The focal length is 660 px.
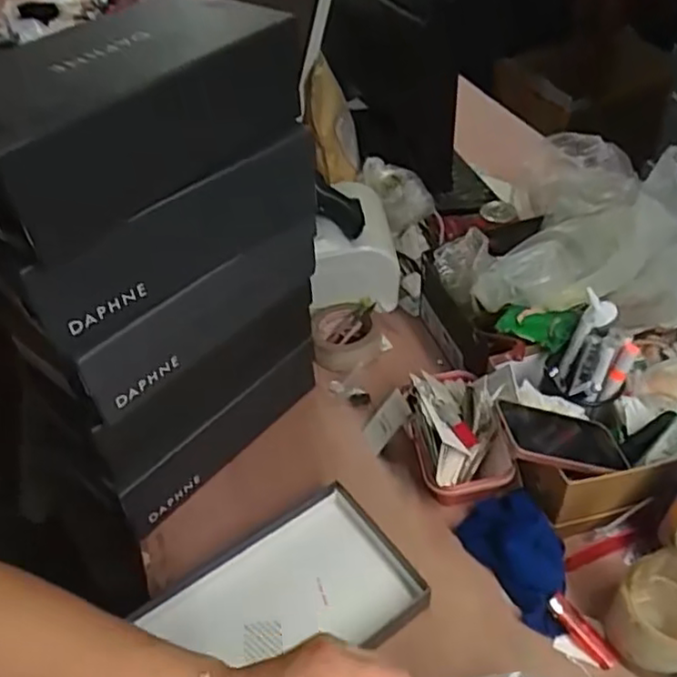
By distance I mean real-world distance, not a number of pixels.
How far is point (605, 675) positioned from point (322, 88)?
0.80 metres

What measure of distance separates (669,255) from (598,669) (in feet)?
1.49

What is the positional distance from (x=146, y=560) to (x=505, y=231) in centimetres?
64.0

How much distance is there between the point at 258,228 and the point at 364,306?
1.030 feet

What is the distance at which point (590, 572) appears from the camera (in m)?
0.70

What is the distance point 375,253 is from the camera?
0.89m

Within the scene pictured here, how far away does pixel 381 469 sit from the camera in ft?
2.69

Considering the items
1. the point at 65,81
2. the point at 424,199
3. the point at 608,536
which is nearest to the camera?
the point at 65,81

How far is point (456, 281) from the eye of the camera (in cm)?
85.1

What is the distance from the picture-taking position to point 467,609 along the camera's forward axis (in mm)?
689

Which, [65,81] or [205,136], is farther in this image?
[205,136]

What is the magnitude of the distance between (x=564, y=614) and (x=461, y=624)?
105mm

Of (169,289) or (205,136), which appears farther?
(169,289)

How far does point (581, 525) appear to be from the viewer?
0.71m

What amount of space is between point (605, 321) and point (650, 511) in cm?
21.1

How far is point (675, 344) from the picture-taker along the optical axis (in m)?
0.83

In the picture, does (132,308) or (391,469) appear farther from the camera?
(391,469)

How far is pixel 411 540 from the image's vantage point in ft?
2.52

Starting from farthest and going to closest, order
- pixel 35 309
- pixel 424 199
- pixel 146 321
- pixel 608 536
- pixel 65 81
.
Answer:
1. pixel 424 199
2. pixel 608 536
3. pixel 146 321
4. pixel 35 309
5. pixel 65 81

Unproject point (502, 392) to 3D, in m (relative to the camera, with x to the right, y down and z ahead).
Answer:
(0.177, 0.058, 0.710)

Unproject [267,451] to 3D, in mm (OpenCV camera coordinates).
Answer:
(-91, 146, 853)

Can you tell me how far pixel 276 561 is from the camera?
28.20 inches

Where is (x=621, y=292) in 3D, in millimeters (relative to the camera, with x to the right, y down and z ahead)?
(341, -55, 792)
